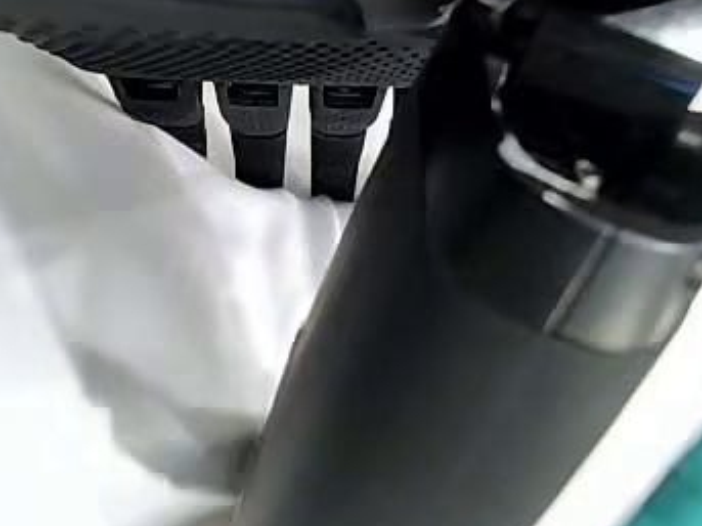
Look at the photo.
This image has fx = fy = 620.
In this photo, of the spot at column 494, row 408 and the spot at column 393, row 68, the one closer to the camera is the spot at column 494, row 408.
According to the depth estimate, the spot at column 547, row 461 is 7.1 centimetres from the camera.
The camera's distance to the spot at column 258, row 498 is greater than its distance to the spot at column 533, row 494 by 2.0 centimetres.
